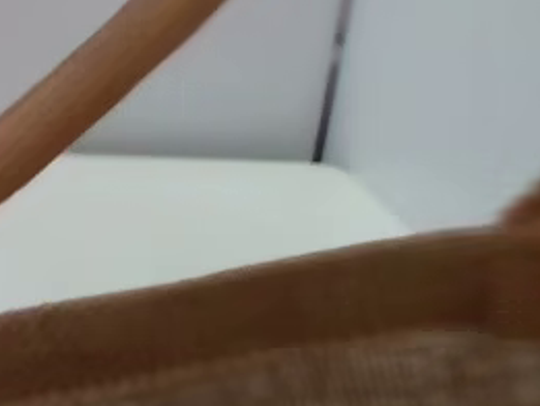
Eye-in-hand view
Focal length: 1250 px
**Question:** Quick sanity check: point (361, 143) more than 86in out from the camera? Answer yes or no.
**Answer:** no

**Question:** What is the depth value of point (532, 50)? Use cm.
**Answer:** about 72.4cm

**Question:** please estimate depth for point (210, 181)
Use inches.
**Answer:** about 32.0in

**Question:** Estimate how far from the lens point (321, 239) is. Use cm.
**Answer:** about 74.9cm

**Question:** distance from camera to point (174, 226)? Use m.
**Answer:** about 0.730m

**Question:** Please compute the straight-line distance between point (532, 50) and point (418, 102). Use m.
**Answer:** about 0.115m

